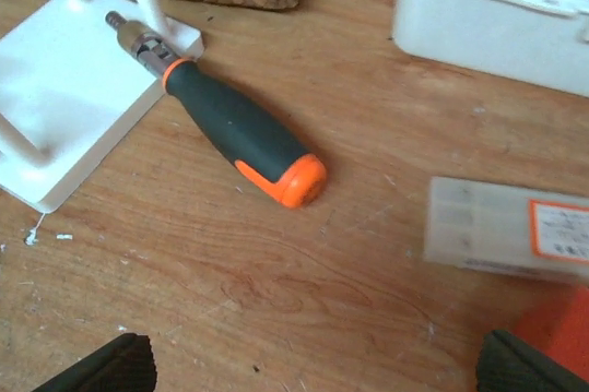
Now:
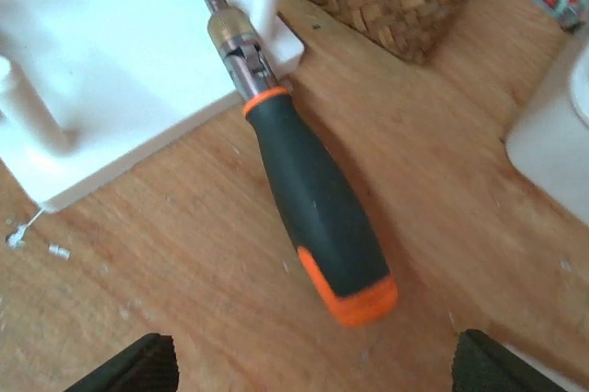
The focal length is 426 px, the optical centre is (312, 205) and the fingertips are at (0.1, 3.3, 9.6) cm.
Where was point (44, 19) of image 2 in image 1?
[4, 85]
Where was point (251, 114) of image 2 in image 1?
[168, 86]
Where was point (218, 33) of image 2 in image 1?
[125, 41]
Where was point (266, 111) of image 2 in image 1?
[176, 78]
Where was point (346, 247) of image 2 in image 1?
[266, 143]
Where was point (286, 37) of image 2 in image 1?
[184, 30]
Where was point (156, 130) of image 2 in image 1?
[107, 126]
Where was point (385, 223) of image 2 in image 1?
[309, 132]
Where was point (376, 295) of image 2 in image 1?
[300, 168]
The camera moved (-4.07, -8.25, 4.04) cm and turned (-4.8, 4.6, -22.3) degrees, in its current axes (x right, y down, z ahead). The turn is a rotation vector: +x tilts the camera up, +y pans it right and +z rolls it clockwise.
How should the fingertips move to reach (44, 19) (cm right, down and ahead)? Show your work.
Match in image 1: (4, 85)
Lens distortion: small
Corrected for the turn = (4, 85) rotated by (4.8, -4.6, 22.3) degrees = (20, -90)
Shift in y = -90 - 19 = -109 px
Pixels from centre = -90 - 205 = -295 px
Depth = (focal length * move down - pixels from centre * move ahead) / shift = (426 * (-8.25) - (-295) * 4.04) / (-109) = (-3514.5 - (-1191.8)) / (-109) = -2322.7 / (-109) = 21.3 cm
Right of the camera ~ -13.6 cm
Down from the camera ~ -9.5 cm
From the fingertips = (right, down, depth) - fingertips = (-13.6, -9.5, 21.3) - (0.1, 3.3, 9.6) = (-13.7, -12.8, 11.7) cm
Would the fingertips close on that exact spot? no
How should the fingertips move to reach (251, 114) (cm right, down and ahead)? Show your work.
Match in image 1: (168, 86)
Lens distortion: small
Corrected for the turn = (168, 86) rotated by (4.8, -4.6, 22.3) degrees = (191, -12)
Shift in y = -12 - 114 = -126 px
Pixels from centre = -12 - 205 = -217 px
Depth = (focal length * move down - pixels from centre * move ahead) / shift = (426 * (-8.25) - (-217) * 4.04) / (-126) = (-3514.5 - (-876.68)) / (-126) = -2637.82 / (-126) = 20.9 cm
Right of the camera = (x - centre x) * depth / focal length = (251 - 312) * 20.9 / 426 = -3.0 cm
Down from the camera = (y - centre y) * depth / focal length = (114 - 205) * 20.9 / 426 = -4.5 cm
From the fingertips = (right, down, depth) - fingertips = (-3.0, -4.5, 20.9) - (0.1, 3.3, 9.6) = (-3.1, -7.8, 11.3) cm
Would the fingertips close on that exact spot? no
